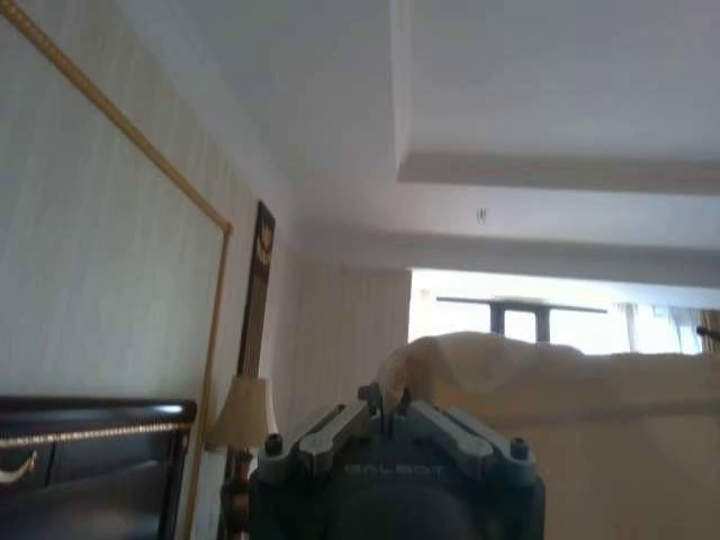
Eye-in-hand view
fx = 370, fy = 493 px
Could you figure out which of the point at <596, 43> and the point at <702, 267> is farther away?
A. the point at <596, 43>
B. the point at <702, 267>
B
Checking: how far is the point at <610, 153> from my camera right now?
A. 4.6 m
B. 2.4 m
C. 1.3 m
B
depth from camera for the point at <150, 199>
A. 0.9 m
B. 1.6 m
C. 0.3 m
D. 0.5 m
B
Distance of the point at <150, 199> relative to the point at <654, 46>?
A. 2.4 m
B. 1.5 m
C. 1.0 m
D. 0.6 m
A
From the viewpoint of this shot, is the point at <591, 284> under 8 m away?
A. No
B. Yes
B
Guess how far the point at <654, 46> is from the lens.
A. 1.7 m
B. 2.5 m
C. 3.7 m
A
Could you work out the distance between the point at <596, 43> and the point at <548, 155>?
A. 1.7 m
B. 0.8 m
B
